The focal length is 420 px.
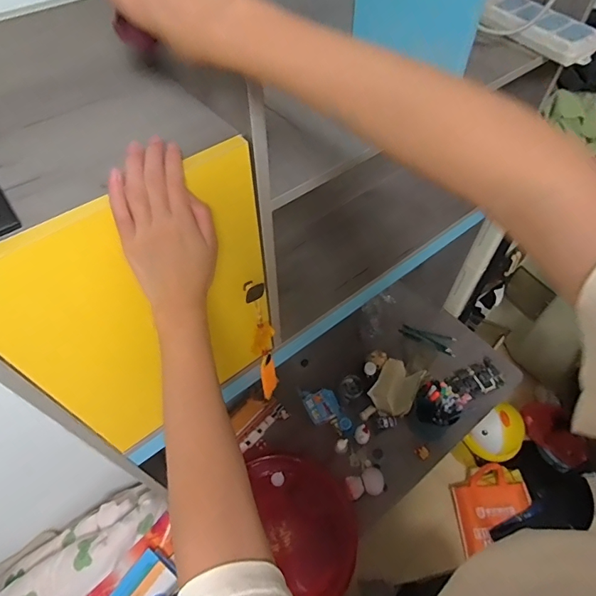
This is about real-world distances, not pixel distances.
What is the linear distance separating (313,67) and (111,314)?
35.2cm

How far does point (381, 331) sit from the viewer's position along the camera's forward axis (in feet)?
4.231

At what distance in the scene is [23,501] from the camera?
5.943 ft

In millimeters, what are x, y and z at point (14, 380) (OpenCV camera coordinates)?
(-272, 79, 400)

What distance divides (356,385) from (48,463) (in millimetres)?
1556

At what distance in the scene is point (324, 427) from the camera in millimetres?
1167

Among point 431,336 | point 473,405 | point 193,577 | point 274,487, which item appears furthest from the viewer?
point 431,336

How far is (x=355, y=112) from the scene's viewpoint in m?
0.265

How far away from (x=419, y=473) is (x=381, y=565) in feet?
2.501

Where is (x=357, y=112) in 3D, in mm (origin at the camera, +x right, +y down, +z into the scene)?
(38, -118, 265)

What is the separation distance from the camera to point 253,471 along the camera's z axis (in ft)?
3.463

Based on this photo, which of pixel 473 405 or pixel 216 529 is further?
pixel 473 405

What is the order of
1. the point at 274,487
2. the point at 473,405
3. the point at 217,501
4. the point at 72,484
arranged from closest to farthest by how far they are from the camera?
the point at 217,501 → the point at 274,487 → the point at 473,405 → the point at 72,484

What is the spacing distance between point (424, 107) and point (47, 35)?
1.288 feet

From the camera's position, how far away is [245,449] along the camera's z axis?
111.1cm

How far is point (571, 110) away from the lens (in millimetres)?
856

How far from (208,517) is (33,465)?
1.980 m

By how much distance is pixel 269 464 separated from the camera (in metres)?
1.079

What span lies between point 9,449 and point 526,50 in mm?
2232

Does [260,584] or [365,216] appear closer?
[260,584]

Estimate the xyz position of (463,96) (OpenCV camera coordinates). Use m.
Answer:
(0.096, -0.117, 0.241)

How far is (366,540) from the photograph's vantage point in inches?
66.60

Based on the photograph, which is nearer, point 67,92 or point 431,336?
point 67,92
